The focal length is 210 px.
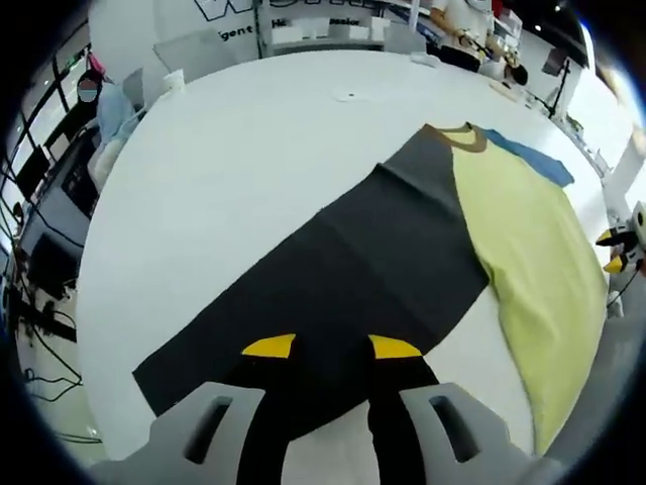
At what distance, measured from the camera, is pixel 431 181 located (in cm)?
19.2

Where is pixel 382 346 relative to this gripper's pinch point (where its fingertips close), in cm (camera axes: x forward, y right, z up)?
(-2.7, 3.0, -0.2)

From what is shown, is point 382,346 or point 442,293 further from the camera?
point 442,293

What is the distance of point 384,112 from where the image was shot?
273 mm

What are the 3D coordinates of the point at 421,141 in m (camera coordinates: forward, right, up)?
(0.228, 0.117, 0.124)

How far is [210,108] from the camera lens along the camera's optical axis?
0.309m

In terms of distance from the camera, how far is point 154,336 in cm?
11.5

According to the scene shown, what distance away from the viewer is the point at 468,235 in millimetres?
160

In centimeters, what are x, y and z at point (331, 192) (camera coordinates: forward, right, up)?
(18.4, 0.4, 4.3)

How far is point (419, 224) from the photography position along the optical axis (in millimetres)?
165

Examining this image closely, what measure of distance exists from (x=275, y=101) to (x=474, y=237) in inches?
13.69

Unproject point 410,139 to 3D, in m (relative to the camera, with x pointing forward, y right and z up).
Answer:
(0.229, 0.103, 0.126)

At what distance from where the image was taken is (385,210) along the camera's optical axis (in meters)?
0.172

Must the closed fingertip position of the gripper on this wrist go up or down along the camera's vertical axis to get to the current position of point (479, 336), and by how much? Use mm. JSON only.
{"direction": "down", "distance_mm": 20}

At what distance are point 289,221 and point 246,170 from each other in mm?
86

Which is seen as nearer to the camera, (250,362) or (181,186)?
(250,362)

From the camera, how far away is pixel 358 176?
0.195 m

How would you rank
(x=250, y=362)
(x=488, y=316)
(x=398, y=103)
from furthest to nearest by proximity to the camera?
(x=398, y=103) > (x=488, y=316) > (x=250, y=362)

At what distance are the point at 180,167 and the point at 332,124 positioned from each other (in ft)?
0.673

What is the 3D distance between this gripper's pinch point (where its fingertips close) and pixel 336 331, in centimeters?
1.0

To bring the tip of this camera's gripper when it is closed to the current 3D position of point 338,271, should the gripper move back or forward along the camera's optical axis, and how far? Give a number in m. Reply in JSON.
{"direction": "forward", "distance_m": 0.021}

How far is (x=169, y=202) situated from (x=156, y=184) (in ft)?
0.188

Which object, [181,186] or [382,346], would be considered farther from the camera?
[181,186]

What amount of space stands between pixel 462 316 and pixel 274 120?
1.017 feet

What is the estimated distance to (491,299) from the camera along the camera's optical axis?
13.1cm

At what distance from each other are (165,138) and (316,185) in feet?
1.047

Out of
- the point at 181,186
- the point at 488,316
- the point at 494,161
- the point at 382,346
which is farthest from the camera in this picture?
the point at 494,161
